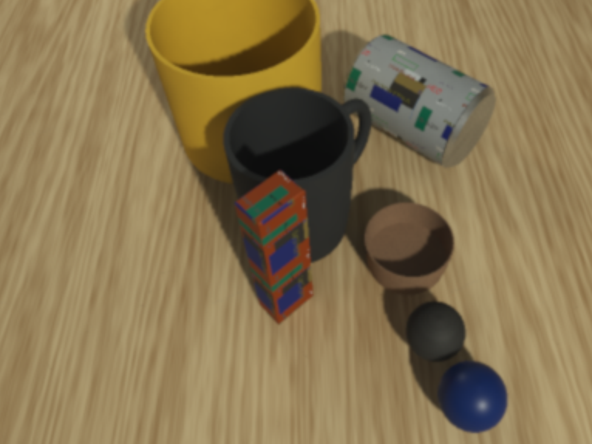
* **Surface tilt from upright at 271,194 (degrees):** 90 deg
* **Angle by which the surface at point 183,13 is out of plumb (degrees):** 1 deg
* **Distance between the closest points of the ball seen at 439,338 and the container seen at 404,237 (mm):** 16 mm
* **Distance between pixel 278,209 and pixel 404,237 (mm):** 157 mm
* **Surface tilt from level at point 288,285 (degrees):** 90 deg
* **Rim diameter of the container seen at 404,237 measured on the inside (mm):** 63 mm
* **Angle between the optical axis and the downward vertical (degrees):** 34 deg
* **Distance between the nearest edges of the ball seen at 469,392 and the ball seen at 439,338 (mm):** 6 mm
